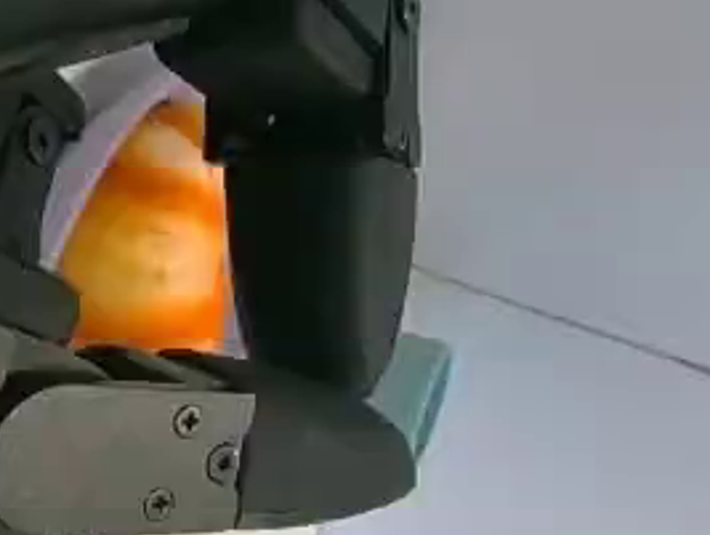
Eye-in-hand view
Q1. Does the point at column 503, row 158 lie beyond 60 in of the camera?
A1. no

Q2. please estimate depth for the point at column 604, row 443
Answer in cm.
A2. Roughly 74.6 cm.

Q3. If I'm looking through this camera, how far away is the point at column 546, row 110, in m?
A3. Its depth is about 0.648 m.

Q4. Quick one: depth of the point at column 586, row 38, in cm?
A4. Estimated at 61.6 cm.

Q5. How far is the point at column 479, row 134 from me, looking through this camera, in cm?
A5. Estimated at 67.5 cm.

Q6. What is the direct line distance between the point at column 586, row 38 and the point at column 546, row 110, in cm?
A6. Around 5.2 cm, point to point.

